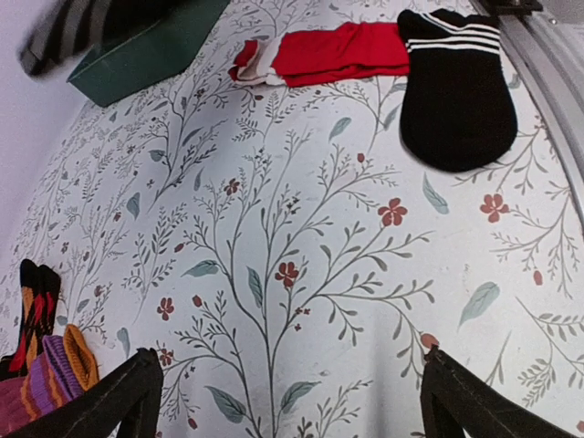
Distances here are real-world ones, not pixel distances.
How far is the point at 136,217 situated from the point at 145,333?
0.11 m

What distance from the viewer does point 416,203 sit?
176 millimetres

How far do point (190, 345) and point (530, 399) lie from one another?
0.661 ft

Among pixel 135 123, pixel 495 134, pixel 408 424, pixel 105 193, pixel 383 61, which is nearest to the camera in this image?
pixel 408 424

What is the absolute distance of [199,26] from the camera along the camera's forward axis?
39.0 cm

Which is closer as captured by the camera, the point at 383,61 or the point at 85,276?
the point at 383,61

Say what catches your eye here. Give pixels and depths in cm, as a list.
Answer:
- tablecloth (301, 228): 19.7 cm
- black sock (455, 88): 19.1 cm
- red sock (341, 50): 25.6 cm

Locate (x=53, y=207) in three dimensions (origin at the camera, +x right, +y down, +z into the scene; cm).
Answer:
(-34.1, -1.0, 36.1)

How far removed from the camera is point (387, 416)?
127 millimetres

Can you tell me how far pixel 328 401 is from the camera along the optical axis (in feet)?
0.46

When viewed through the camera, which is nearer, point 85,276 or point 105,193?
point 85,276

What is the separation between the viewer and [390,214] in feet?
0.59

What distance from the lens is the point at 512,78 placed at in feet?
0.62

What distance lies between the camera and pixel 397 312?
5.94 inches

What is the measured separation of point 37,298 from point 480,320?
1.321 feet

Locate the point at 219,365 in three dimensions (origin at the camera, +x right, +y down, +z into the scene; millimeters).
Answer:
(-42, 92, 171)

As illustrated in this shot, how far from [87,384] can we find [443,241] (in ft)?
0.88

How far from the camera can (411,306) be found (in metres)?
0.15
